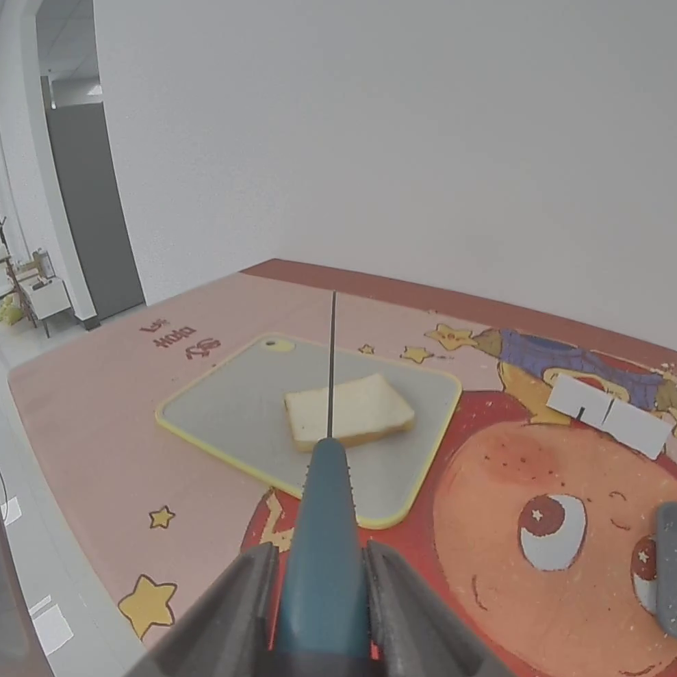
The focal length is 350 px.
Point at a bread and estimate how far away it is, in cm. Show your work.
Position in the image: (348, 408)
Endpoints: (289, 425), (405, 400)
Size in the image = √((405 - 289)² + (425 - 400)²) = 119 px
True size ≈ 10.4 cm
Distance from the camera = focal length · true size / size in the image = 350 · 10.4 / 119 = 30.6 cm
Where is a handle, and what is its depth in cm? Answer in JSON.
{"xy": [321, 539], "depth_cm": 8.2}
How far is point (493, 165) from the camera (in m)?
0.433
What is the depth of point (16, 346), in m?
2.370
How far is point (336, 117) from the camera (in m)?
0.547
